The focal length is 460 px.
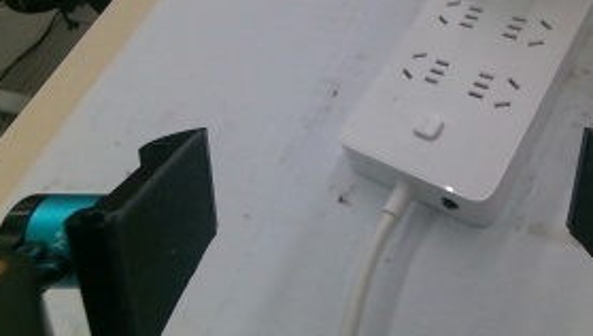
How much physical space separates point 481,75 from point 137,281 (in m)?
0.204

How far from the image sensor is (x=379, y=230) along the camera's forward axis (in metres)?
0.225

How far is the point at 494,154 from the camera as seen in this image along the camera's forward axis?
20.5 centimetres

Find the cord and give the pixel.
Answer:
(364, 288)

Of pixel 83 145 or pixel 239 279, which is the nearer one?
pixel 239 279

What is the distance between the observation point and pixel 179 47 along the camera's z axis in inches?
14.78

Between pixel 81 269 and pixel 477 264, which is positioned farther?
pixel 477 264

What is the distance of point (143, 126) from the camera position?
13.58 inches

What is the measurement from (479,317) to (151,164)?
17.1cm

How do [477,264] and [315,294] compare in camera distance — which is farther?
[315,294]

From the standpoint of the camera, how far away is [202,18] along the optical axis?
38.4 cm

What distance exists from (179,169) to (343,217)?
16.8 cm

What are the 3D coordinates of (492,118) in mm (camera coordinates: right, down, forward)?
(95, -24, 214)

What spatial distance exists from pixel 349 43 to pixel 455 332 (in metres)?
0.196

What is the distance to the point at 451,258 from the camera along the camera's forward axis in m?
0.220

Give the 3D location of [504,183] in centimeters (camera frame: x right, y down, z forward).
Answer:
(9.8, 0.8, 20.8)

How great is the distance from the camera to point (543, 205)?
0.704 feet

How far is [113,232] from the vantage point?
0.072 m
